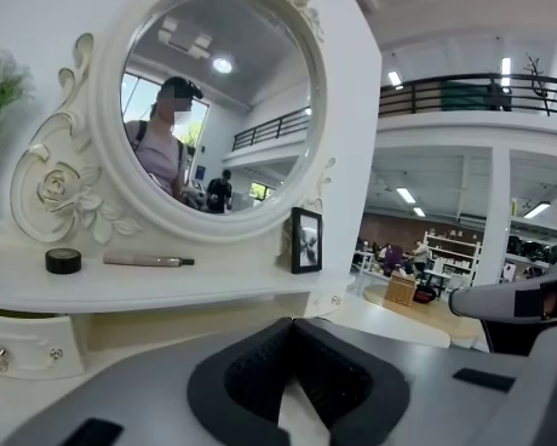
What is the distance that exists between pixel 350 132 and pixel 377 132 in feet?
8.516

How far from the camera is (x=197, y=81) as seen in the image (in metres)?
0.285

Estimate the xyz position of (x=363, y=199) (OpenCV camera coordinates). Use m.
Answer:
(0.379, -0.108, 0.765)

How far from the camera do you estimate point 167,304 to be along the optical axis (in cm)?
18.5

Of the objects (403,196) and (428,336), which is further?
(403,196)

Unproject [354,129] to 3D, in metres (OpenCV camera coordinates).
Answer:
(0.273, -0.347, 0.601)

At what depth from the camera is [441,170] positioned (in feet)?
8.208

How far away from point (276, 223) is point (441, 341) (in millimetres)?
498

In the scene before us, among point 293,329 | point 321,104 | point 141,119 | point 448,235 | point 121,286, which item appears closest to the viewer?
point 293,329

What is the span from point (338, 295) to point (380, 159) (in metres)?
3.362

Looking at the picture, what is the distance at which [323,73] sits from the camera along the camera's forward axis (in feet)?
1.404

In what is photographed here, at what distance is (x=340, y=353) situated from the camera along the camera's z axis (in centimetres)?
6.4

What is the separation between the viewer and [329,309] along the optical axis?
41.1 cm

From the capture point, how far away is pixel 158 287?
0.205 m

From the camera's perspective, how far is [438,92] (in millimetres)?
1848

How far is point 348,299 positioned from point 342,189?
1.187 ft

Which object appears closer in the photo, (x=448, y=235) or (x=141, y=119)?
(x=141, y=119)

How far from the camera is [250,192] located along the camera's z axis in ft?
1.284

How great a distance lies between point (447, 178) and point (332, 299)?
12.814 feet

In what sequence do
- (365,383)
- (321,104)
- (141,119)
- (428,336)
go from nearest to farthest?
(365,383) < (141,119) < (428,336) < (321,104)

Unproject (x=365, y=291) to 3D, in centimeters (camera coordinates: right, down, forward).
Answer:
(41.1, 32.6, 78.6)

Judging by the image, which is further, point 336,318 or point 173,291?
point 336,318

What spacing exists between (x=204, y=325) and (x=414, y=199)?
4.998 metres
